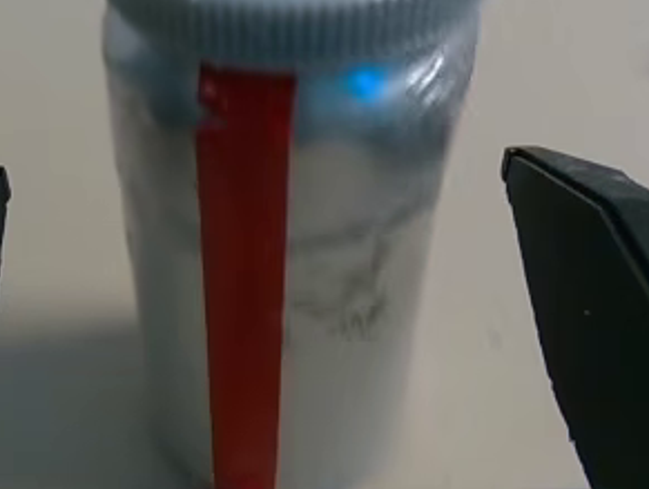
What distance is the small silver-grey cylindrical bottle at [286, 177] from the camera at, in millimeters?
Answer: Maybe 107 millimeters.
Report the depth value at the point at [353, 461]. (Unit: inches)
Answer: Looks like 6.3 inches.
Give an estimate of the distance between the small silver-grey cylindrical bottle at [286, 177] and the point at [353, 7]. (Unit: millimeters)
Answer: About 24 millimeters.
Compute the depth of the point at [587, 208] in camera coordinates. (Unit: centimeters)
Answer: Somewhere near 10.2 centimeters.
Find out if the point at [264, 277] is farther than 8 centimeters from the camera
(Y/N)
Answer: Y
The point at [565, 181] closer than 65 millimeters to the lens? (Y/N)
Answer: N
